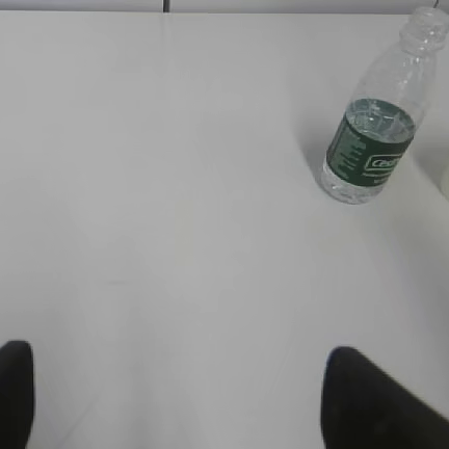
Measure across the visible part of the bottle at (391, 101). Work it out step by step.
Actual size ≈ 5.6 cm
Endpoints: (358, 85), (423, 118)
Size in pixels = √((423 - 358)² + (118 - 85)²) = 73 px
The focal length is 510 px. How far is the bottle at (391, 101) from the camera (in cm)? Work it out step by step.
Distance = focal length · actual size / size in pixels = 510 · 5.6 / 73 = 39.1 cm
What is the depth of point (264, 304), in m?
0.398
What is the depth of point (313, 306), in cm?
40.0
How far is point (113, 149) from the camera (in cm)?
49.5
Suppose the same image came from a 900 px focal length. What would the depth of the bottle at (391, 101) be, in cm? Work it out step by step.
Distance = focal length · actual size / size in pixels = 900 · 5.6 / 73 = 69.0 cm
